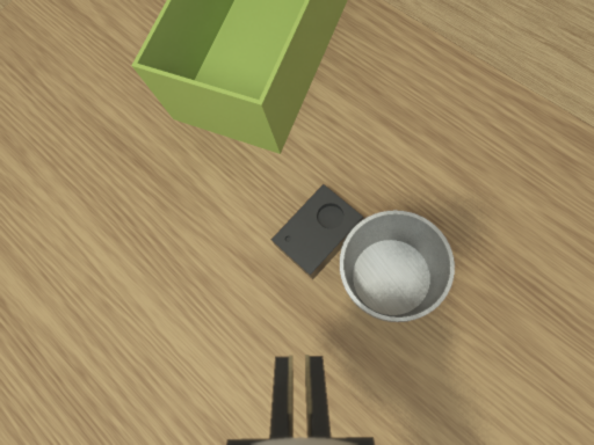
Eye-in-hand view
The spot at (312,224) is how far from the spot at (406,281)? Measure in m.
roughly 0.084 meters
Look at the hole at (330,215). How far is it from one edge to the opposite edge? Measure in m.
roughly 0.021 meters
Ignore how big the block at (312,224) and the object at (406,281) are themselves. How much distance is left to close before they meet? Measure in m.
roughly 0.008 meters
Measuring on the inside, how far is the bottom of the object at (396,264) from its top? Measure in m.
roughly 0.051 meters
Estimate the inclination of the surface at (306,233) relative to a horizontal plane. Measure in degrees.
roughly 0 degrees
